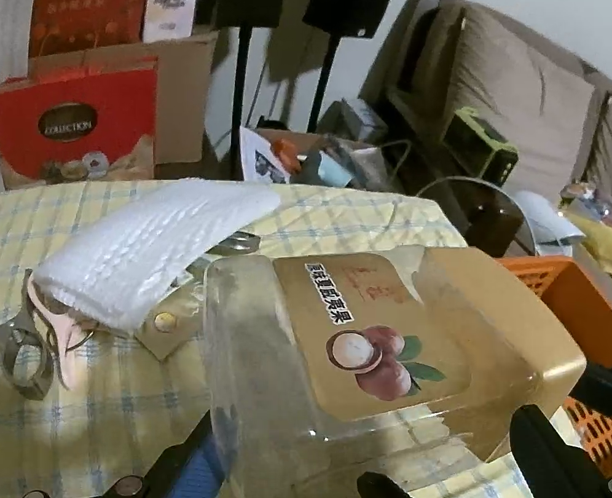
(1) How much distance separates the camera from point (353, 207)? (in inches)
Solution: 16 inches.
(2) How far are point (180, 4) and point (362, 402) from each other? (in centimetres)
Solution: 75 centimetres.
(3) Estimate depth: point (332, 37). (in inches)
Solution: 35 inches.
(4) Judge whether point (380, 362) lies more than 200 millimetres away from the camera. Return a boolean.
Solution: False
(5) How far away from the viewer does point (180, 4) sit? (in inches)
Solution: 23 inches.
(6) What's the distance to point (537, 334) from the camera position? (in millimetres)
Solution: 111 millimetres.
